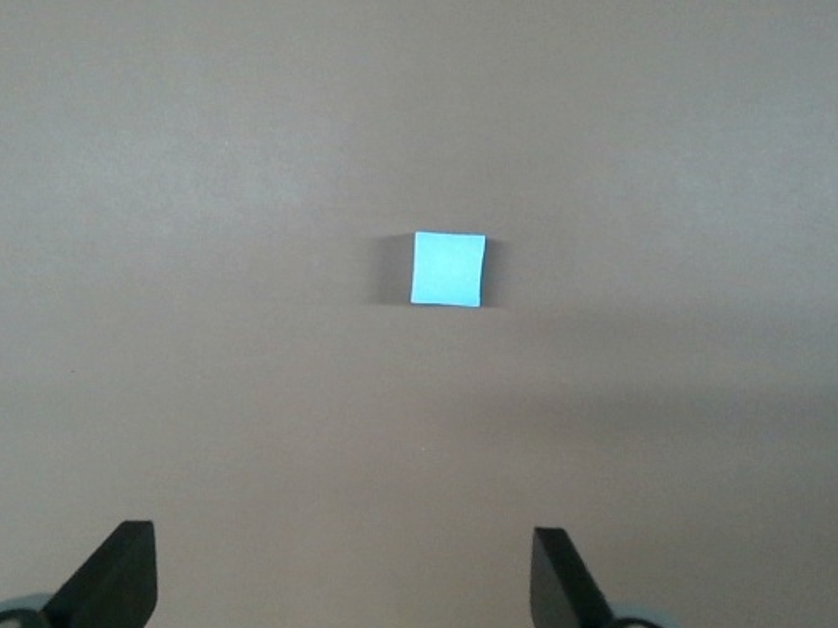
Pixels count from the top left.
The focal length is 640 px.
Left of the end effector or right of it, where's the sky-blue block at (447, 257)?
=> Right
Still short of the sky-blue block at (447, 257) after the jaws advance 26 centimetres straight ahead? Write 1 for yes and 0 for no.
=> 1
